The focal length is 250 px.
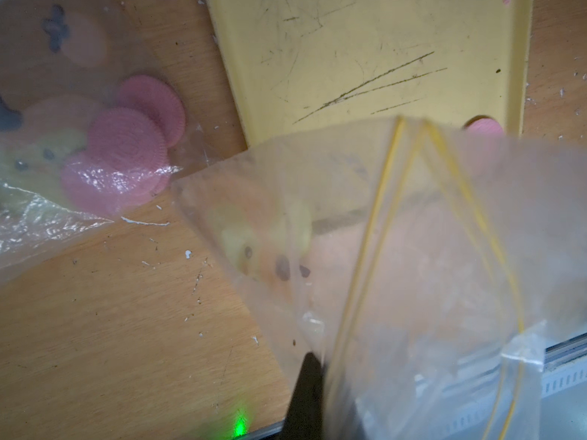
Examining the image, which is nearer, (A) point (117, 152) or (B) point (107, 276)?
(A) point (117, 152)

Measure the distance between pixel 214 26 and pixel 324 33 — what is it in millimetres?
72

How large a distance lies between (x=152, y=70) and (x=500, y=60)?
0.849 feet

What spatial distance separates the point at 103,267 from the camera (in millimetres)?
213

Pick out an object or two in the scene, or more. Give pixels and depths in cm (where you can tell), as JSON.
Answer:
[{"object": "overlapping pink discs", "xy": [126, 150], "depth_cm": 17.8}, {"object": "clear plastic resealable bag", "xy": [434, 228]}]

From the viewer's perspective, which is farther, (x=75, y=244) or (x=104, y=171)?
(x=75, y=244)

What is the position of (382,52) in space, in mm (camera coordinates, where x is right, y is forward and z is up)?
(65, 179, 114)

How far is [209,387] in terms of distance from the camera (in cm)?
26.2

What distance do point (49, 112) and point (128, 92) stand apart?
0.048m

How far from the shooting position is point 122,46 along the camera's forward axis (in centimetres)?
16.7

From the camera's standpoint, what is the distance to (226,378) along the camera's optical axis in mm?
261

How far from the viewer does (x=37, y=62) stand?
0.166 metres

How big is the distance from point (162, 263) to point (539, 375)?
1.609ft

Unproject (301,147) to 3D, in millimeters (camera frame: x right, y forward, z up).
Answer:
(7, 192, 52)

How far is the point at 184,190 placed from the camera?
199mm

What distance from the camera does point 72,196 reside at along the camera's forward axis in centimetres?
18.3

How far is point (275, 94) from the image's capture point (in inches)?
7.14
